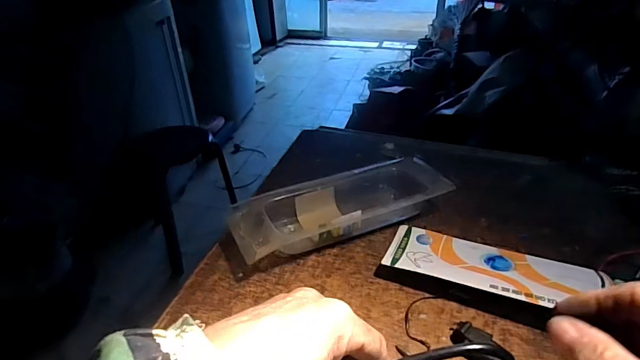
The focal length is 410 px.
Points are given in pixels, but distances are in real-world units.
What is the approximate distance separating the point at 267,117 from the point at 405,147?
225.2cm

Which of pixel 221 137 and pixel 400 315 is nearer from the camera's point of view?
pixel 400 315

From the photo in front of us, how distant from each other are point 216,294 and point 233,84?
223.7cm

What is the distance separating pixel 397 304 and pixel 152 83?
1669mm

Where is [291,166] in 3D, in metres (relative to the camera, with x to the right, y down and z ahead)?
(-0.039, -0.018, 0.571)

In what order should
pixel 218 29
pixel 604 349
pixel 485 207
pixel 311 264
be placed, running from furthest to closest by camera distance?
pixel 218 29 → pixel 485 207 → pixel 311 264 → pixel 604 349

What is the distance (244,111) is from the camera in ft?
8.877

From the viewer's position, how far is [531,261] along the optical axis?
1.362 ft

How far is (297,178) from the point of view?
1.792 feet

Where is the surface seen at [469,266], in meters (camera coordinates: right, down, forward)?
(0.147, 0.085, 0.405)

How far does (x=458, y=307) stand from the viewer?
14.93 inches

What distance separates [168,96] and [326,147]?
1452mm

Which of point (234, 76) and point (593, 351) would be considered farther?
point (234, 76)

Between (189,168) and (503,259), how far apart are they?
6.033ft

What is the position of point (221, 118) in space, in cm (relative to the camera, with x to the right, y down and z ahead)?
(-56.3, -35.3, 235.6)

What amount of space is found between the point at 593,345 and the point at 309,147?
456 millimetres

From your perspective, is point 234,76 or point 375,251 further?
point 234,76

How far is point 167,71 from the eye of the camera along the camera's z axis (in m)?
1.821

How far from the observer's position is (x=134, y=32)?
1611 millimetres

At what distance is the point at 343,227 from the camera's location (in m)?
0.428

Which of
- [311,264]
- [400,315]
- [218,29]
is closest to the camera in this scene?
[400,315]

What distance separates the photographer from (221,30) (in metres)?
2.328

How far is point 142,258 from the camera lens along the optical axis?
159.9 centimetres
